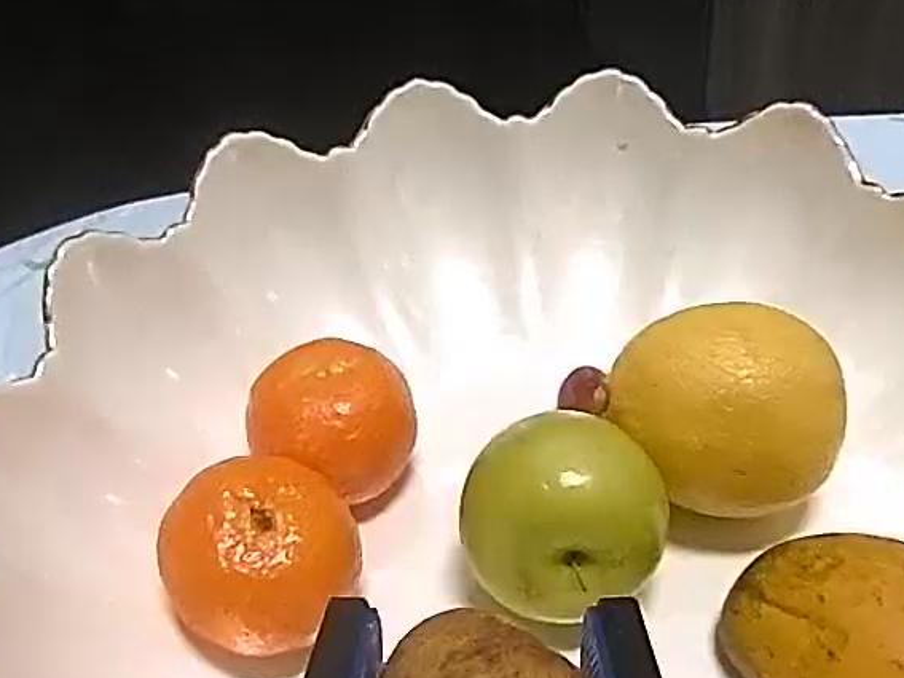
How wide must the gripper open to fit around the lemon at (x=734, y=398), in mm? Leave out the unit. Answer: 59
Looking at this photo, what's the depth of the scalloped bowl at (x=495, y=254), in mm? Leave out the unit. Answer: 314
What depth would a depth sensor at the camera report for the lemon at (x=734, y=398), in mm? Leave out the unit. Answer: 223
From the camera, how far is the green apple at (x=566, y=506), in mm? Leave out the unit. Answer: 208
